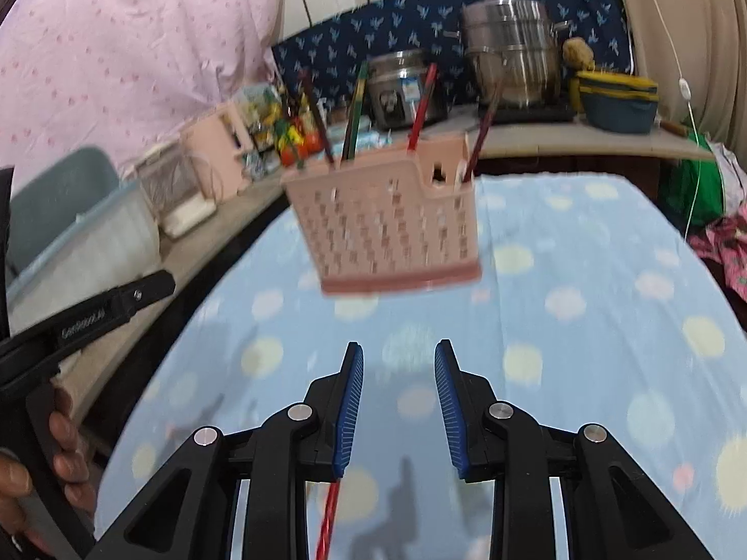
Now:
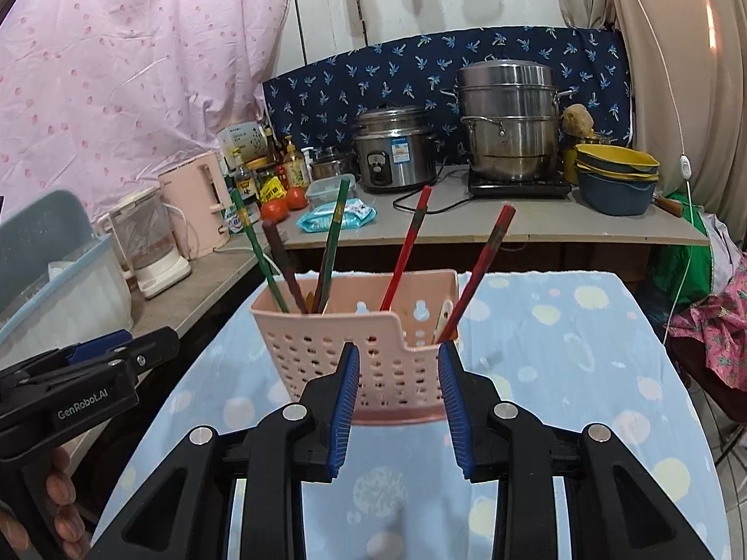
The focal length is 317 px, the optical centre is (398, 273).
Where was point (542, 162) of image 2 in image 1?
[546, 89]
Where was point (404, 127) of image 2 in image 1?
[413, 68]
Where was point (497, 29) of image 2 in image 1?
out of view
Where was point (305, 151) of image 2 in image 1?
[319, 104]
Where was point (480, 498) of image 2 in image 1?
[512, 345]
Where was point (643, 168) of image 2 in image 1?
[642, 87]
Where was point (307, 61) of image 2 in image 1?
[312, 22]
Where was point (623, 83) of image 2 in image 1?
[619, 20]
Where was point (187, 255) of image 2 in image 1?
[212, 198]
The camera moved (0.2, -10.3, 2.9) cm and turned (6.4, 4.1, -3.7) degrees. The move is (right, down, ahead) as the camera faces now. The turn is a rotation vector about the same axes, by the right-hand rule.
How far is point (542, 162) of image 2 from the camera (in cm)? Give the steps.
In image 1: (546, 89)
Lens distortion: too large to triangulate
Depth: about 74.8 cm
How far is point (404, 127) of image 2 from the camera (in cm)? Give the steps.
In image 1: (413, 68)
Lens distortion: too large to triangulate
Depth: about 86.7 cm
